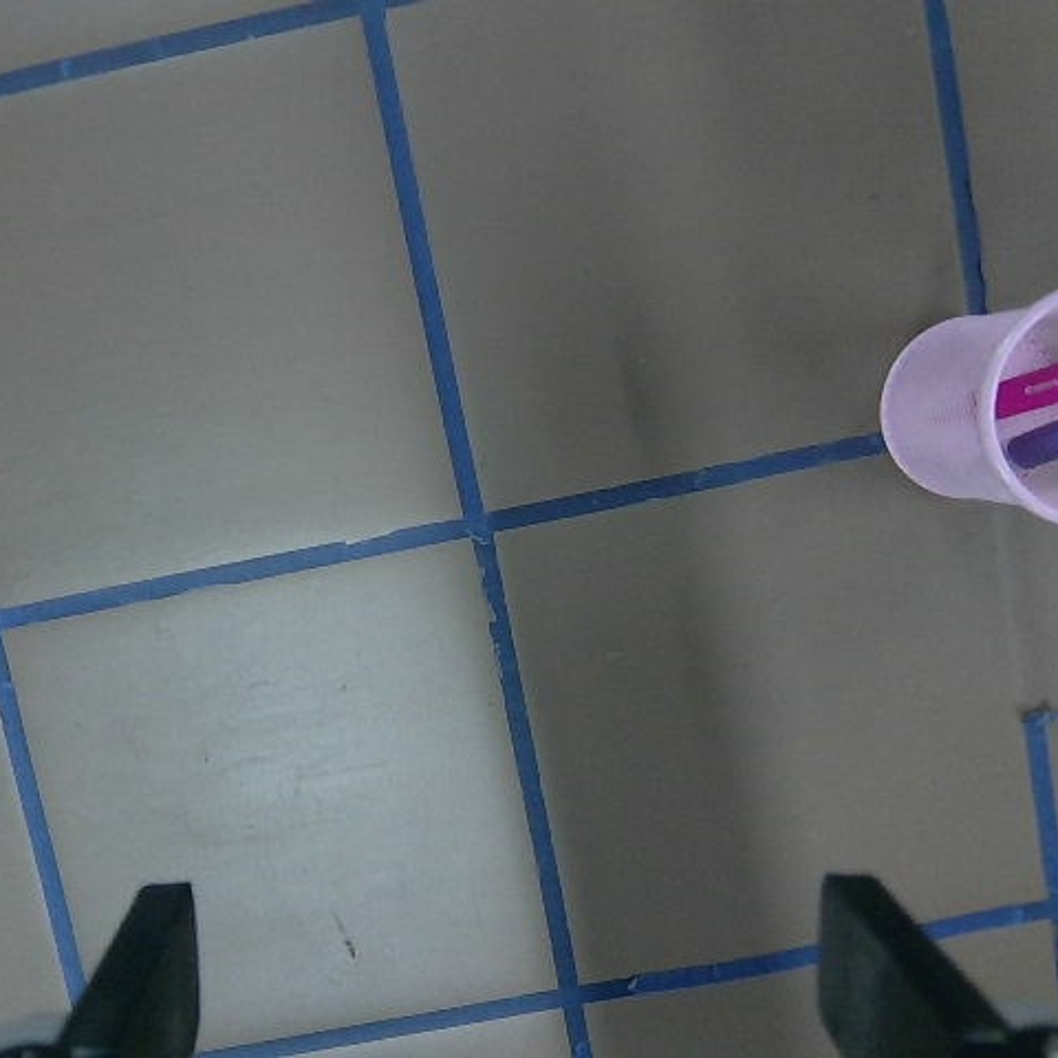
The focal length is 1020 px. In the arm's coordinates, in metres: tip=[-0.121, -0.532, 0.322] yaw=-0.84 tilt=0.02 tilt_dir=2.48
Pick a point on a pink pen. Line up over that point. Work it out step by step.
Pink pen: pixel (1017, 391)
Going straight down, the gripper lands at: (464, 578)
Offset right in the picture ≈ 0.225 m
Offset up in the picture ≈ 0.085 m
Picture right, in the arm's axes = (cos(yaw), sin(yaw)) = (cos(-0.84), sin(-0.84)) = (0.667, -0.745)
Picture up, in the arm's axes = (-sin(yaw), cos(yaw)) = (0.745, 0.667)
Move = offset right · picture right + offset up · picture up = 0.225 · (0.667, -0.745) + 0.085 · (0.745, 0.667) = (0.213, -0.111) m
Goal = tip + move = (-0.121, -0.532) + (0.213, -0.111) = (0.092, -0.643) m
Length of the move = √(0.213² + (-0.111)²) = 0.240 m
Already lined up (within 0.02 m)? 0.240 ≥ 0.02, so no
